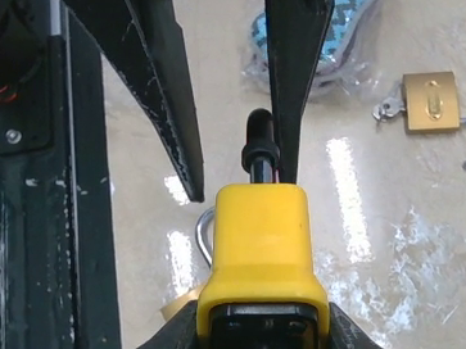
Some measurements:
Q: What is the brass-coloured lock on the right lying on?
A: A pale, shiny surface
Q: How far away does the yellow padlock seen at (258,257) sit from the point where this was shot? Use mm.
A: The yellow padlock seen at (258,257) lies at roughly 112 millimeters from the camera.
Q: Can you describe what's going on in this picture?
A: Two black gripper fingers reach down over a pale, shiny surface, close to a bright yellow object with a black loop at its top. A brass-coloured padlock lies to the right, and a metal shackle and part of another brass-coloured body show behind the yellow object. Near the top is a clear plastic wrapping with something teal-patterned inside, and a dark frame runs down the left side.
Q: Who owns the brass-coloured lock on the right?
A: I can't tell from the photo who owns it.
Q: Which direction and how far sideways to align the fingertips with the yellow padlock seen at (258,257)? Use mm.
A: The left/right displacement of the yellow padlock seen at (258,257) relative to the tool tip is 1 millimeter to the left.
